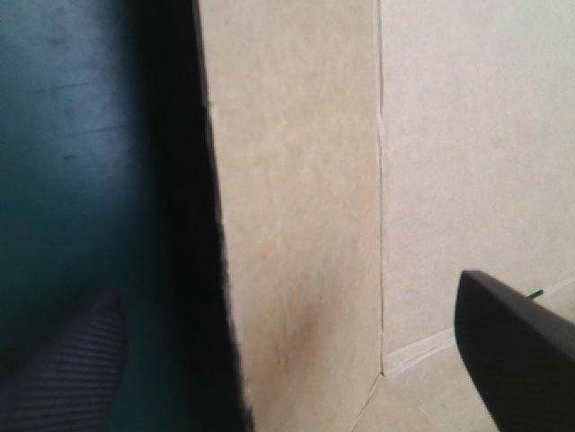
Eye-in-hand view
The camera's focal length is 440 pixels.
**Question:** Can you tell how far the spot at pixel (x=85, y=45) is from the camera in cm? Just the number.
**Answer:** 12.7

**Question:** Can you tell how far the spot at pixel (x=544, y=195) is from the camera in cm? Just the number.
**Answer:** 24.5

**Question:** Can you tell how far the spot at pixel (x=97, y=218) is from the camera in cm? Just the number.
**Answer:** 13.4

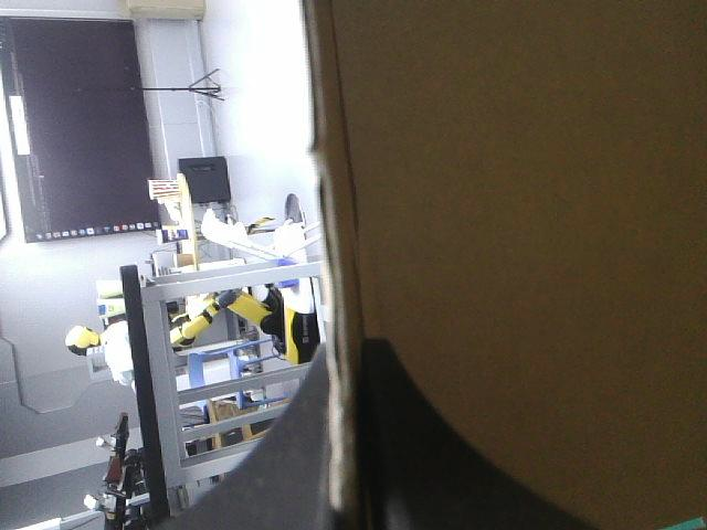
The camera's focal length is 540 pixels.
**Question:** Can you tell how far the spot at pixel (x=41, y=424) is from the camera in cm? Just the number.
**Answer:** 488.8

**Question:** Can you tell how far the spot at pixel (x=188, y=33) is from the camera in cm? Just the number.
**Answer:** 563.9

**Question:** Can you tell how far the spot at pixel (x=225, y=125) is from the camera in cm? Just the number.
**Answer:** 563.5

